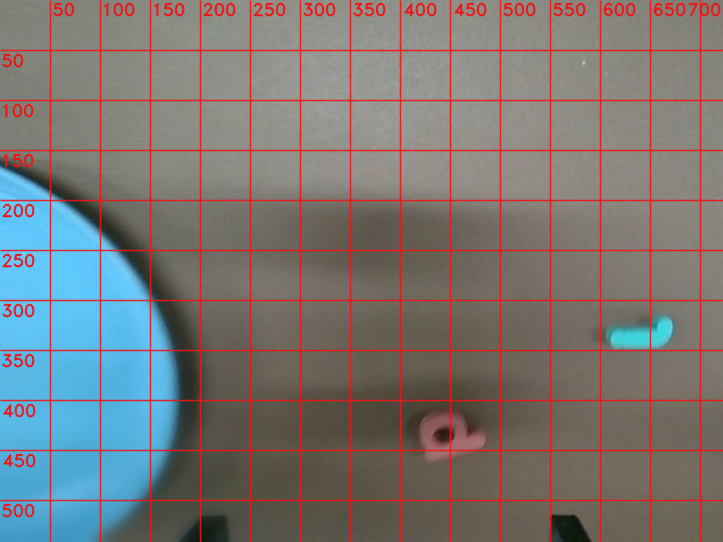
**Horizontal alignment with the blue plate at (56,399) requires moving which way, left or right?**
left

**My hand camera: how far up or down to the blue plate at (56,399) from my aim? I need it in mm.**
up by 16mm

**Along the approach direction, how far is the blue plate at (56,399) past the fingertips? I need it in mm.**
96mm

